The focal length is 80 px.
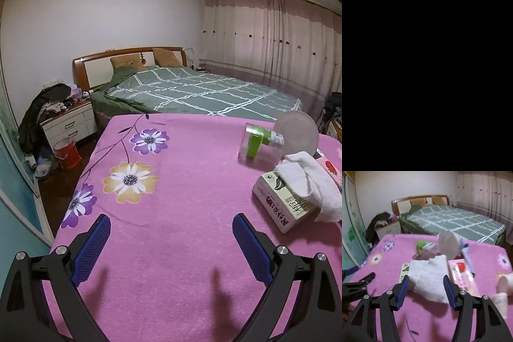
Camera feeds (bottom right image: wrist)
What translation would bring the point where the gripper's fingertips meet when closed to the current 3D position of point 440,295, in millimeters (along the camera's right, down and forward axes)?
(26, 34, 8)

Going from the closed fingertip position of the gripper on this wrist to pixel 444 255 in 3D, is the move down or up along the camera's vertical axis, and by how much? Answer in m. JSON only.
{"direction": "up", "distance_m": 0.039}

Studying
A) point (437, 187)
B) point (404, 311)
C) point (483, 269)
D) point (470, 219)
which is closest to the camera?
point (404, 311)

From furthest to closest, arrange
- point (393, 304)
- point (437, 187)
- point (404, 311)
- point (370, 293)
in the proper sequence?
point (437, 187), point (370, 293), point (404, 311), point (393, 304)

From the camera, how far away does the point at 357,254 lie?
0.904 metres

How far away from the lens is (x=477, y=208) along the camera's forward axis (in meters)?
2.061

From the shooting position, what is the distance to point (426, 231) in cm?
94.8

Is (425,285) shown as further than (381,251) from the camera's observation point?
No

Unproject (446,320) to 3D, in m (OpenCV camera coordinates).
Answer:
(0.041, 0.133, 0.126)

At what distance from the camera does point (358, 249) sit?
99.4 cm

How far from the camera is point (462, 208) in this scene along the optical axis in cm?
257.8

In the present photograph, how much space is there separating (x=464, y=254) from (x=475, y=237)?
0.604m

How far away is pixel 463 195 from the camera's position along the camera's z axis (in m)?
2.180

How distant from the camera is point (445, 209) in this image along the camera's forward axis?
74.46 inches

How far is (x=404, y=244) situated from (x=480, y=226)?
3.616ft

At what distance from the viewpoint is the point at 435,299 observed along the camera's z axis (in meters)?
0.134

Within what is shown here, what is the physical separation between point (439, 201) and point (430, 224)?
164.4cm

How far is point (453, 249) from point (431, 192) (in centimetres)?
262.5

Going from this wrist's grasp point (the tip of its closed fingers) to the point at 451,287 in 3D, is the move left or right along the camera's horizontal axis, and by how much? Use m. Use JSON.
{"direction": "right", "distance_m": 0.029}

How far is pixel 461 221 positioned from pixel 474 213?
1061 mm

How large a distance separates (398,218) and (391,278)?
1925 millimetres

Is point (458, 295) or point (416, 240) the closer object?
point (458, 295)

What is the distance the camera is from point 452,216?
1.379m

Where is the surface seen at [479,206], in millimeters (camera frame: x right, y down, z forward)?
(1791, -1727, 1936)

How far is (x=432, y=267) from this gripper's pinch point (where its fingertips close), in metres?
0.063

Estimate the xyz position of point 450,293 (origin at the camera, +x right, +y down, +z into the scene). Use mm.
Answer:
(25, 41, 79)

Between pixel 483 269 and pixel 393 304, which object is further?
pixel 483 269
